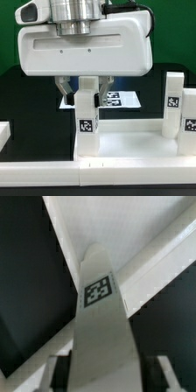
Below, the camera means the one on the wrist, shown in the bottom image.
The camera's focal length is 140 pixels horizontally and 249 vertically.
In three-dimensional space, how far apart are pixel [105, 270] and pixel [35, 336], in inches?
About 5.4 in.
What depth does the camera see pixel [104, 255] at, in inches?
Around 5.2 in.
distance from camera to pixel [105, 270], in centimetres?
That's 11.4 cm.
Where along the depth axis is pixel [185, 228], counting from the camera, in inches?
Maybe 6.3 in.
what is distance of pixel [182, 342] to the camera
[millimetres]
231 mm.
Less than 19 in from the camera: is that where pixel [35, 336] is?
yes
